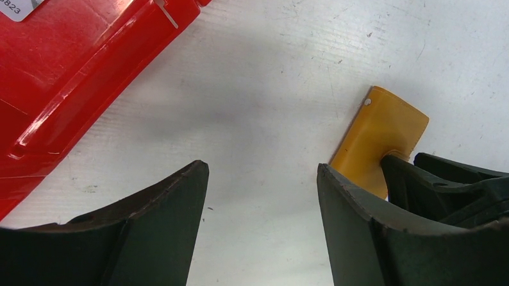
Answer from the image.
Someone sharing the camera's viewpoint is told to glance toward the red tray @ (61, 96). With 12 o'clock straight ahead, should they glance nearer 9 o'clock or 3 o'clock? 9 o'clock.
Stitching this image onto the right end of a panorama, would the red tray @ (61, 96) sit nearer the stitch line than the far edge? Yes.
